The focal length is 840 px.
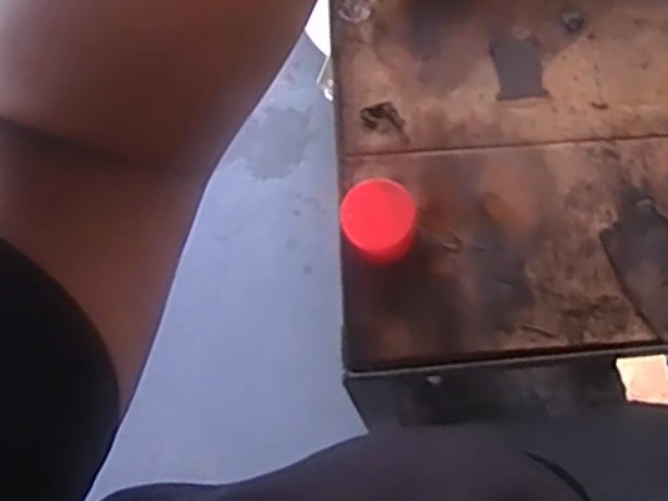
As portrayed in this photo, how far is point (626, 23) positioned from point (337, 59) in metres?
0.29

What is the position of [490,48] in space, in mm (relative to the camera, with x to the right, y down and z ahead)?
(157, -203, 814)

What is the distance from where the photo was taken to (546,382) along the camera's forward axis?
1.49m

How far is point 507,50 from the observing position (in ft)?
2.67

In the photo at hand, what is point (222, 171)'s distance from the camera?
1741 mm

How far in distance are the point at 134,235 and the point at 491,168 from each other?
527mm

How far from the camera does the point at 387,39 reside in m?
0.83

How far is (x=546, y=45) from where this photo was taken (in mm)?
813

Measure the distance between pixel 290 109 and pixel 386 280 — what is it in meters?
1.09

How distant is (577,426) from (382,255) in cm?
92.4

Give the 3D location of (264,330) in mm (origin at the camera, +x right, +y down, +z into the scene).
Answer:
(-128, 147, 1648)

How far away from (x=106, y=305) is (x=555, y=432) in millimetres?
1341

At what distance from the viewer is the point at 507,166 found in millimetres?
778

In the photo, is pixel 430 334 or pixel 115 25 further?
pixel 430 334

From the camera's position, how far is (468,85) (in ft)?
2.66

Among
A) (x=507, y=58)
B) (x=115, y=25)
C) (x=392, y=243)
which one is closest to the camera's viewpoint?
(x=115, y=25)

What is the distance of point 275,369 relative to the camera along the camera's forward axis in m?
1.61

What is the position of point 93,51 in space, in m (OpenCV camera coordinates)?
(-0.073, -0.061, 0.262)

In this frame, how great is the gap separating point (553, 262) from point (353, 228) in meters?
0.19

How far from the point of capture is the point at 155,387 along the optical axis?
1.73 metres

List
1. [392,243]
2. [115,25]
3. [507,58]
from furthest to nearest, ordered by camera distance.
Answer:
[507,58], [392,243], [115,25]

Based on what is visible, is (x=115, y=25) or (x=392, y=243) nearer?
(x=115, y=25)

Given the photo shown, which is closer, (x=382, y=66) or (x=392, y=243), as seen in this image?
(x=392, y=243)
